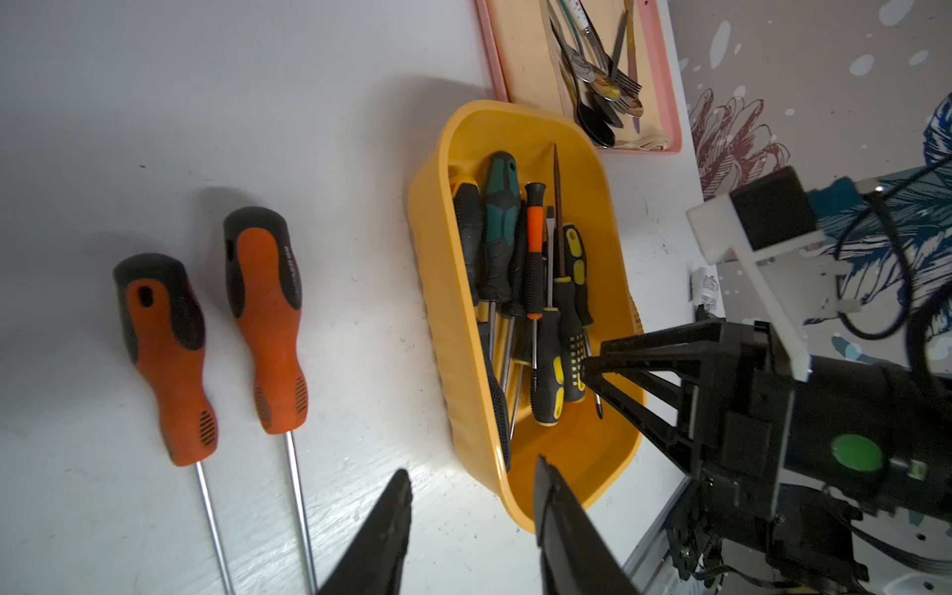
- 0.051m forward along the gripper axis — would that still leave it short of the storage box at (586, 445)?
- Yes.
- What lateral offset separates the black-and-orange handle at (263, 279) from the gripper's fingertips? A rough figure will do.
- 0.09m left.
- Describe the move, relative to the hand, that would put the fingertips at the black-and-orange-handled screwdriver at (160, 313). A rough figure will do.
- 0.12m left, 0.02m up, 0.05m forward.
- What's the distance to the black-and-orange handle at (263, 279) from the camera position? A rough figure will do.
- Around 0.15m.
- Before grasping the storage box at (586, 445), does the gripper need to go left?
- No.
